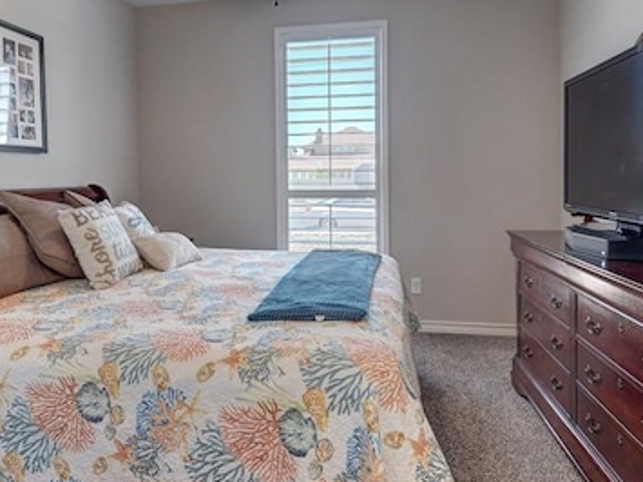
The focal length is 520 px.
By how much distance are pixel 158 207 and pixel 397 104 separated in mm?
2097

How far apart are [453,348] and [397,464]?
7.99 ft

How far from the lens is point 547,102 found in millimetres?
3755

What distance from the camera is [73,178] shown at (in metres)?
3.37

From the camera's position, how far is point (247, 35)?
13.0ft

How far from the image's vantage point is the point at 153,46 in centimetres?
408

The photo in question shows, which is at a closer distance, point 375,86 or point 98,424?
point 98,424

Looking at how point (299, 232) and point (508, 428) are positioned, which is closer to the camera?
point (508, 428)

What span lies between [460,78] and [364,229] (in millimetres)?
1317

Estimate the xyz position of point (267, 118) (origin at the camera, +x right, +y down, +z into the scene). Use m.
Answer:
(-0.44, -0.97, 4.03)

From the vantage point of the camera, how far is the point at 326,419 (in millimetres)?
1383

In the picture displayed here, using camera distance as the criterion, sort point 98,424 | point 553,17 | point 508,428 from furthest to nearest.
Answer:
point 553,17 > point 508,428 > point 98,424

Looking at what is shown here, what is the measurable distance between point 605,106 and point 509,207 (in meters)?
1.59

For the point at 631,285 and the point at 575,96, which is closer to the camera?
the point at 631,285

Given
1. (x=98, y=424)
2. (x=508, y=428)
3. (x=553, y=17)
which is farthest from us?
(x=553, y=17)

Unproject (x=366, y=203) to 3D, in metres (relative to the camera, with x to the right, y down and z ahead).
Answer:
(0.33, -0.30, 4.06)

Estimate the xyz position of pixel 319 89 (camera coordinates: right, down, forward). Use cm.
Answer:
(-2, -118, 394)

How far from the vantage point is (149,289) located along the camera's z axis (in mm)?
2178

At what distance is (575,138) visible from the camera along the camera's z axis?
9.04ft

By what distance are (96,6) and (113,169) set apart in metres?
1.20

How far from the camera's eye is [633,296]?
5.47 feet

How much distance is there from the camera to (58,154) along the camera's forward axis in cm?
318

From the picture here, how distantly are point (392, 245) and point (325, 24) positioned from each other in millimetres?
1762
